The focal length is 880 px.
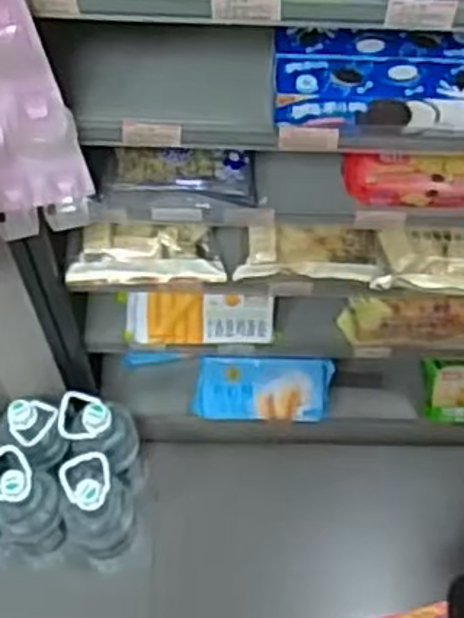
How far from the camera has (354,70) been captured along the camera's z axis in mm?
802

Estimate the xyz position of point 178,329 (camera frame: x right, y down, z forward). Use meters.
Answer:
(-0.075, 0.027, 1.255)

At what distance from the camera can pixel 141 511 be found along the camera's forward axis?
1.517 metres

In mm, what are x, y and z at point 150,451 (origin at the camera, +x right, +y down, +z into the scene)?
(-139, 241, 1554)

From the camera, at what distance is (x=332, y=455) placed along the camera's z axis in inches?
68.95

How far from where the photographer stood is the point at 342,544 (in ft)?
5.891

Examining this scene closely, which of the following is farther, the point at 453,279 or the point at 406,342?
the point at 406,342

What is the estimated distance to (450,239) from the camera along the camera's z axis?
1086mm

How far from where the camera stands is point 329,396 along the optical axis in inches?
58.84

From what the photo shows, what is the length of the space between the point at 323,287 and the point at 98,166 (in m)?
0.338

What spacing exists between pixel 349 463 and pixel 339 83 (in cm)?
110.3

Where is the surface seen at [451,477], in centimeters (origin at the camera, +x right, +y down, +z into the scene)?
(42.8, 32.5, 175.8)

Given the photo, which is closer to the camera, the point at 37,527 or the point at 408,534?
the point at 37,527

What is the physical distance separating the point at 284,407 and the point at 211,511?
13.73 inches

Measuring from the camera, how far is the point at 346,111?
2.653 ft

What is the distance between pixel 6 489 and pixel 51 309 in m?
0.317

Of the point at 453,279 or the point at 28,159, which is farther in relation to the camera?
the point at 453,279

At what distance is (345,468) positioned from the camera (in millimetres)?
1771

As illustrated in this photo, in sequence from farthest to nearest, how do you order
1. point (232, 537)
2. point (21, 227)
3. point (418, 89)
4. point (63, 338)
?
point (232, 537)
point (63, 338)
point (21, 227)
point (418, 89)

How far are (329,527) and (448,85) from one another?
3.859 ft

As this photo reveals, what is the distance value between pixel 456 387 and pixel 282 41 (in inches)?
31.01

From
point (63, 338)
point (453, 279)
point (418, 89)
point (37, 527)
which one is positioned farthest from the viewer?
point (37, 527)

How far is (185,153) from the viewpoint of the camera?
0.968 m
